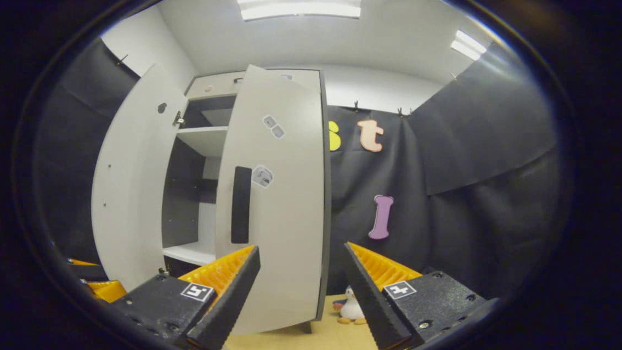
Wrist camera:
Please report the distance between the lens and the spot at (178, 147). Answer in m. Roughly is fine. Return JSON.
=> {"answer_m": 0.48}
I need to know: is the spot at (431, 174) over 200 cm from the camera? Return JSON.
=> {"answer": false}
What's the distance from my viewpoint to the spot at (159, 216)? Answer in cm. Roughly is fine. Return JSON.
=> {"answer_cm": 38}
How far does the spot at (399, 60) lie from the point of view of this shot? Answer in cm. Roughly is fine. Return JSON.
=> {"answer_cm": 133}
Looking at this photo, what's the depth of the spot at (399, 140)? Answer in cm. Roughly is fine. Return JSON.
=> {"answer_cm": 107}
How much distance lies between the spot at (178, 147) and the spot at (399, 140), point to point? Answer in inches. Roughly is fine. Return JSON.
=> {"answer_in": 48}
